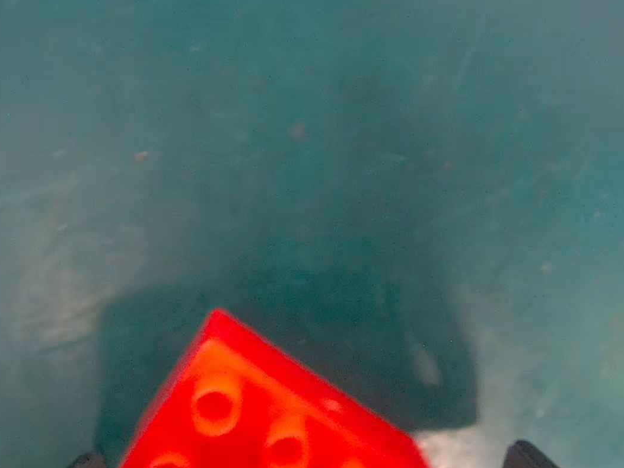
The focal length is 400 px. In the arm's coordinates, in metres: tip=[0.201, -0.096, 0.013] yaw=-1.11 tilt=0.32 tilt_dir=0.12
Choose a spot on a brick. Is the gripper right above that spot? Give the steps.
Brick: at (277, 451)
Spot straight below the gripper: (296, 449)
Error right in the picture ≈ -0.005 m
Error up in the picture ≈ 0.008 m
Picture right, in the arm's axes = (cos(yaw), sin(yaw)) = (cos(-1.11), sin(-1.11)) = (0.445, -0.896)
Picture up, in the arm's axes = (-sin(yaw), cos(yaw)) = (0.896, 0.445)
Move = error right · picture right + error up · picture up = -0.005 · (0.445, -0.896) + 0.008 · (0.896, 0.445) = (0.005, 0.008) m
Goal = tip + move = (0.201, -0.096) + (0.005, 0.008) = (0.206, -0.088) m
Distance to move = √(0.005² + 0.008²) = 0.009 m
Lined up (within 0.02 m)? 0.009 < 0.02, so yes
